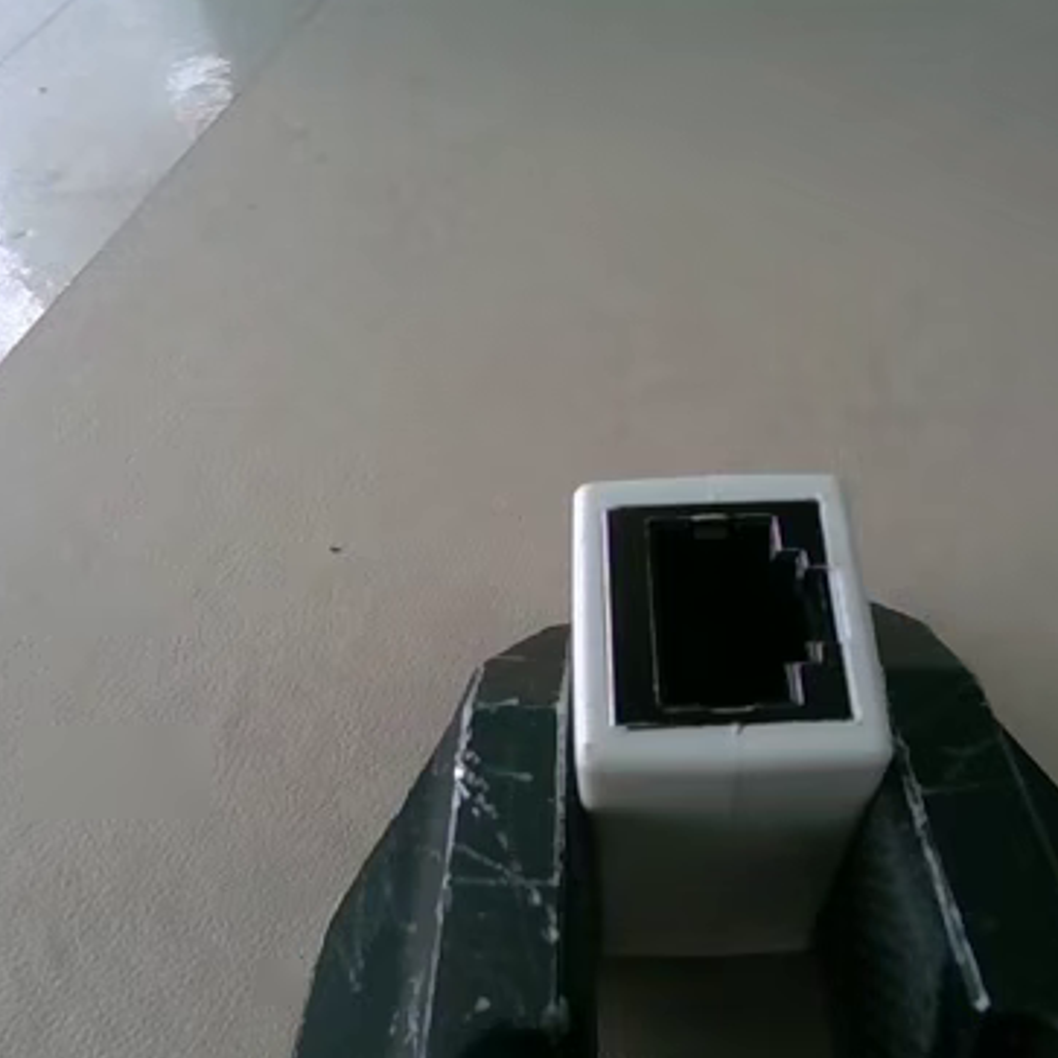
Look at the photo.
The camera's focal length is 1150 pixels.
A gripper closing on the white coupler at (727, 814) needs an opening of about 2cm.
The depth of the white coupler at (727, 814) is 7cm.
